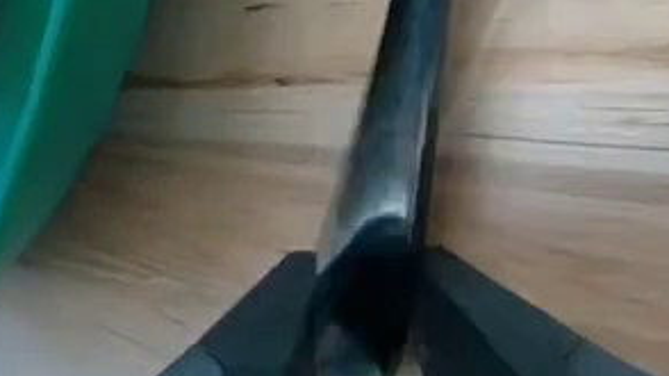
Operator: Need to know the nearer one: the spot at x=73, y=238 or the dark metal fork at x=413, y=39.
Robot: The dark metal fork at x=413, y=39.
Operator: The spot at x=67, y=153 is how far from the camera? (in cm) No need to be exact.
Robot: 13cm.
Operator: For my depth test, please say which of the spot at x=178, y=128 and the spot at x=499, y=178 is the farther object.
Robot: The spot at x=178, y=128.
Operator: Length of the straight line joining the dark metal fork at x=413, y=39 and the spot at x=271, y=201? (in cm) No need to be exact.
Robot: 5cm.
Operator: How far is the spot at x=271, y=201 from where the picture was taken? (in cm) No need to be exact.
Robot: 14cm.
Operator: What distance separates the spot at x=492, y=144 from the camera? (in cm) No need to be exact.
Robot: 11cm.
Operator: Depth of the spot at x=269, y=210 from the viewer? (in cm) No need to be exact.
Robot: 14cm.
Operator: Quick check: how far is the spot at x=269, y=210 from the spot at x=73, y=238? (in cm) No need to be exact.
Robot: 6cm.
